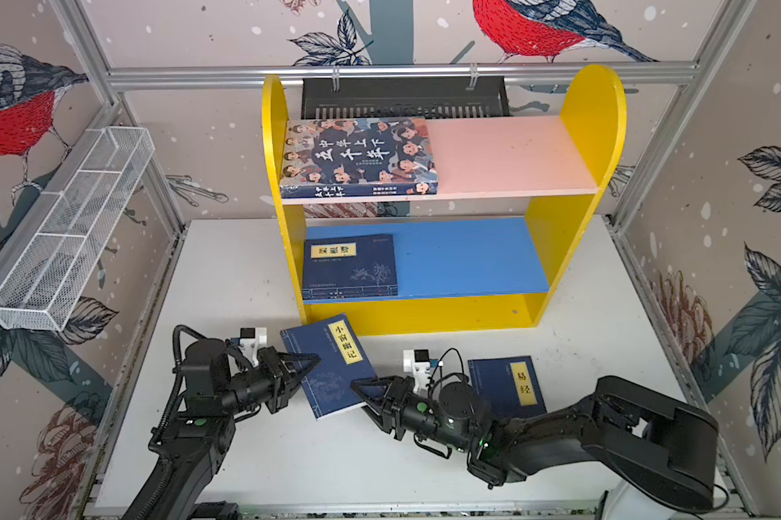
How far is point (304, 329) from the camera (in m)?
0.85
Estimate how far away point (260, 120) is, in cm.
63.7
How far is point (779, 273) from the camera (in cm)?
76.0
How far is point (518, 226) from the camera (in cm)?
102.4
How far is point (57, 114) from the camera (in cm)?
83.1
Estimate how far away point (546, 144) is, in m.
0.79
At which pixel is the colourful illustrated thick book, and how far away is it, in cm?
(325, 157), 72.3 cm
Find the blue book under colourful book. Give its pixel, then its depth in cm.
(342, 267), 92.8 cm
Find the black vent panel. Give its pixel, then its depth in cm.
(354, 98), 95.5 cm
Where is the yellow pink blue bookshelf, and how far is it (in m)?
(509, 206), 1.252 m
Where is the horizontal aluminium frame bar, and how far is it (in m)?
(633, 71), 0.937 m
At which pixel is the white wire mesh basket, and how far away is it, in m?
(37, 290), 0.706 m
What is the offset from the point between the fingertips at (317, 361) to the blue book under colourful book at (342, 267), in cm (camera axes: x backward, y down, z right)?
-12.6, -16.1, 3.4
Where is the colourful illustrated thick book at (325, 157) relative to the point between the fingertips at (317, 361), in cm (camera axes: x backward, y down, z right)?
8.0, -33.5, 2.2
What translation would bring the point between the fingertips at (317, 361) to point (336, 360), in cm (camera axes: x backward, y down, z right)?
0.0, -0.1, 3.2
